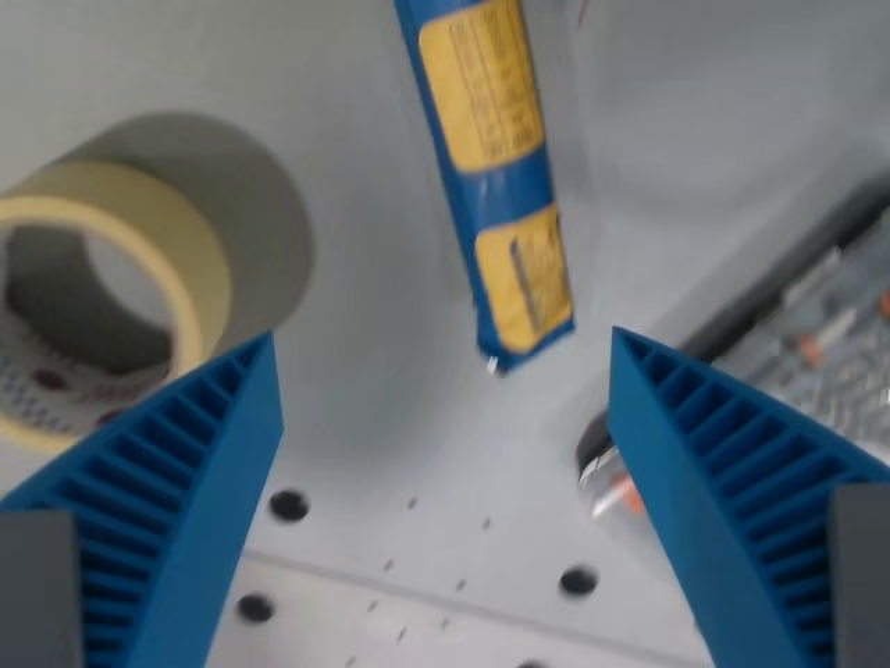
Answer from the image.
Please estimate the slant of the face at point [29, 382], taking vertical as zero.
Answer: 2 deg
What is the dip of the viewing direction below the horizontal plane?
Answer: 66 deg
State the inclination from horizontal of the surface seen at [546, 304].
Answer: 31 deg
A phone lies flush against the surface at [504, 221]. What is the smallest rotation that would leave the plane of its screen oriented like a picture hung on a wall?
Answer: 88 deg
